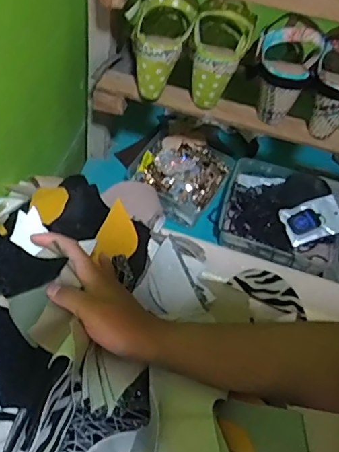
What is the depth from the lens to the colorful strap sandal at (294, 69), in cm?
66.1
